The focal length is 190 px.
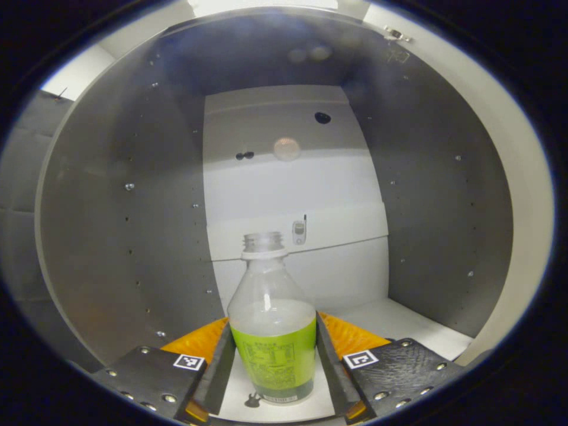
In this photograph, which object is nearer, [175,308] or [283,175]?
[175,308]

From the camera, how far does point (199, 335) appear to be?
9.4 centimetres

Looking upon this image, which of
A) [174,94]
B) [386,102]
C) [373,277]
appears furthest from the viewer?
[373,277]

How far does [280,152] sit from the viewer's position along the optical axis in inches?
13.98

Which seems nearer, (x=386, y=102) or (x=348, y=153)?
(x=386, y=102)

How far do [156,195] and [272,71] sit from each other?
0.402 metres

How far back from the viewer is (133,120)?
124 millimetres

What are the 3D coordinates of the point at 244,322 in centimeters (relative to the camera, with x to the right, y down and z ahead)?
(-2.4, 8.0, 10.1)

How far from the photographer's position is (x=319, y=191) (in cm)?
34.8

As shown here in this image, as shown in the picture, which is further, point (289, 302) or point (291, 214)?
point (291, 214)

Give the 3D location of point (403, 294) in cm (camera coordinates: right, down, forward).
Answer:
(24.0, 17.9, 28.7)

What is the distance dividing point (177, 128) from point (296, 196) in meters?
0.245

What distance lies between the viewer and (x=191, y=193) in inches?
10.94

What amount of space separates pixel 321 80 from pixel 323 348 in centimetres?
57.6

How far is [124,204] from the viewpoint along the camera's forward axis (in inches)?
4.73

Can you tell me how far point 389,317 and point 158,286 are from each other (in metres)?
0.370

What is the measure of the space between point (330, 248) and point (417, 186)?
19.9 centimetres

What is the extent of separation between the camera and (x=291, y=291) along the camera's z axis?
4.58 inches

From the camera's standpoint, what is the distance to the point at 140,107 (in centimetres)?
13.1

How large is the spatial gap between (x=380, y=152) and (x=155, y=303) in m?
0.449

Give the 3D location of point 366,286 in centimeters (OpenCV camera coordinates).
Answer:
(16.9, 16.6, 32.9)

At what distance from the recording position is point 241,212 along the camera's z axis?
33.1 centimetres

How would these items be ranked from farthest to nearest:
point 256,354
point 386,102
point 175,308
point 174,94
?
1. point 386,102
2. point 174,94
3. point 175,308
4. point 256,354
